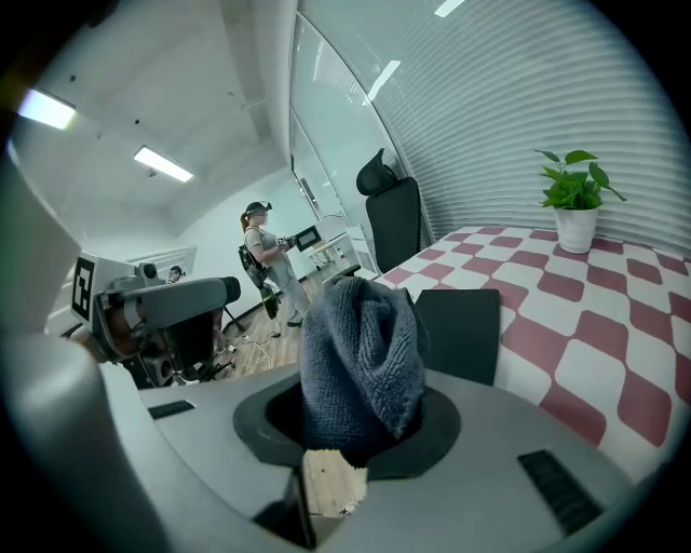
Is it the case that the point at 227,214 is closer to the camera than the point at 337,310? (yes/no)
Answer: No
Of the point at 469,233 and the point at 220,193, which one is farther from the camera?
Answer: point at 220,193
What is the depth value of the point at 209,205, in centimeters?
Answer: 281.8
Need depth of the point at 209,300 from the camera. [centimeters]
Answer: 11.0
